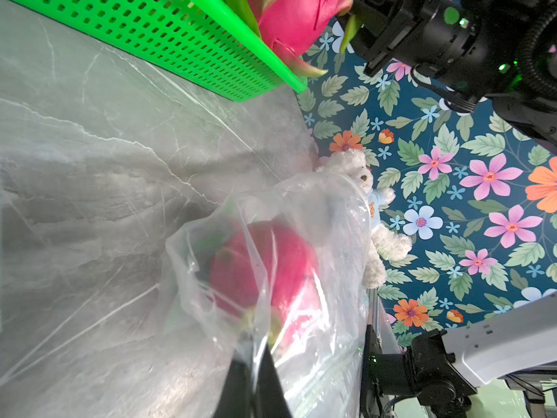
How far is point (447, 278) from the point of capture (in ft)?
2.296

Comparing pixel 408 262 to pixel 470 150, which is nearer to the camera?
pixel 470 150

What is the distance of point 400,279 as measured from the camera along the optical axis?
0.749 m

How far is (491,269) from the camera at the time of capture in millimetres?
657

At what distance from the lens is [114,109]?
0.170 m

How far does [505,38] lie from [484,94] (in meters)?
0.047

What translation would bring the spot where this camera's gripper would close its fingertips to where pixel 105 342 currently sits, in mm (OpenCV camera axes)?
(-90, 21, 29)

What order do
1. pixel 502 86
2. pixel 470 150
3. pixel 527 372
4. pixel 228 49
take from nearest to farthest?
pixel 228 49
pixel 502 86
pixel 527 372
pixel 470 150

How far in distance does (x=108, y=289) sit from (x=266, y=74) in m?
0.256

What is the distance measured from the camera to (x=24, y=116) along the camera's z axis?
0.391 ft

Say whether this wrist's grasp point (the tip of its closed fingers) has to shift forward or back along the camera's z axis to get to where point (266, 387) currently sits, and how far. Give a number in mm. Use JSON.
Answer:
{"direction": "back", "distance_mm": 29}

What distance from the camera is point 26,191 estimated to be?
4.39 inches

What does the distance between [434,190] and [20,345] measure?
77.7cm

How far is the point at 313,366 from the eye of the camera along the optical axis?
0.123m

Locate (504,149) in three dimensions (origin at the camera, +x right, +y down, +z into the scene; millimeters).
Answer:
(514, -128, 592)

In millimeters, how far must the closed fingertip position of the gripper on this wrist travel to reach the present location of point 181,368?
103

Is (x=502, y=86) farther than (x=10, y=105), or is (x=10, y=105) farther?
(x=502, y=86)

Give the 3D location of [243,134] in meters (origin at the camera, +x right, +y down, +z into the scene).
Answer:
(-0.054, -0.101, 0.337)

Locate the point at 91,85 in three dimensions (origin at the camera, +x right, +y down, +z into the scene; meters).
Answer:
(-0.138, -0.085, 0.159)

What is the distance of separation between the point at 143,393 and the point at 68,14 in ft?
0.769

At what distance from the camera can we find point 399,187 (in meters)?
0.688

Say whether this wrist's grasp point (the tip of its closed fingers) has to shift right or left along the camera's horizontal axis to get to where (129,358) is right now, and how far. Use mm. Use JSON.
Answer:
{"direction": "left", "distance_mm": 81}

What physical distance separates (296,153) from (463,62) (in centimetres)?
30.7

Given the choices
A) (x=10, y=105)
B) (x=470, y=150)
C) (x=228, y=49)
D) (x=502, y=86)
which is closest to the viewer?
(x=10, y=105)

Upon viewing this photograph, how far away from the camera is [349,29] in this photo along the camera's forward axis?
0.257 meters

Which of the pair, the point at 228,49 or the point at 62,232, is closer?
the point at 62,232

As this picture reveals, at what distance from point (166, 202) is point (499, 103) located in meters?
0.353
